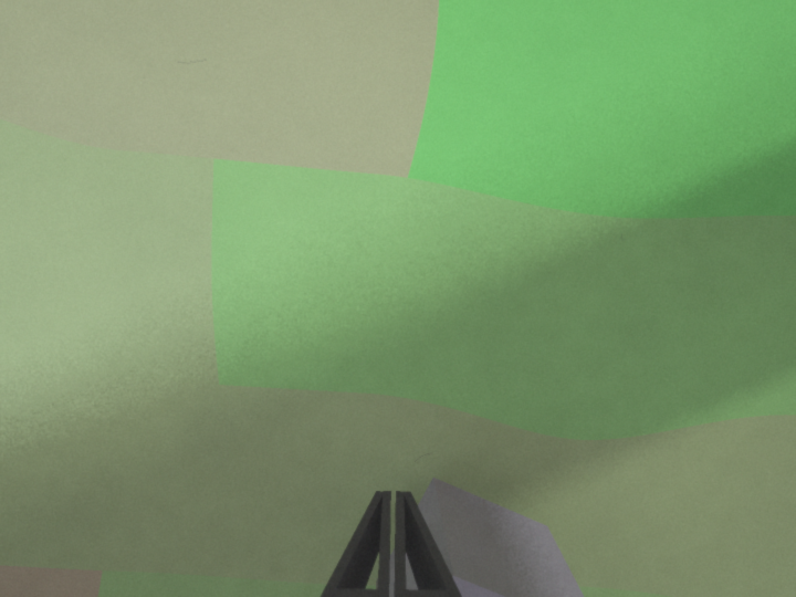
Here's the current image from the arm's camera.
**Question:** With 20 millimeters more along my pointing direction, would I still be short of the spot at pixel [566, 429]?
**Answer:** Yes.

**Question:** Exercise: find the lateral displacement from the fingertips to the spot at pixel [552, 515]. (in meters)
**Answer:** 0.042 meters right.

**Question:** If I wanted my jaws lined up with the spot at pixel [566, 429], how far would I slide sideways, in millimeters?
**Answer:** 44 millimeters right.

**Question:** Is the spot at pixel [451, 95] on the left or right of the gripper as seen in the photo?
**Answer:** Right.

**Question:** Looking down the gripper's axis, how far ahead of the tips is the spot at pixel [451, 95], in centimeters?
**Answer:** 3.0 centimeters.

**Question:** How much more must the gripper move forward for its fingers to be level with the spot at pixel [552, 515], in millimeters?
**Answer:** 35 millimeters.

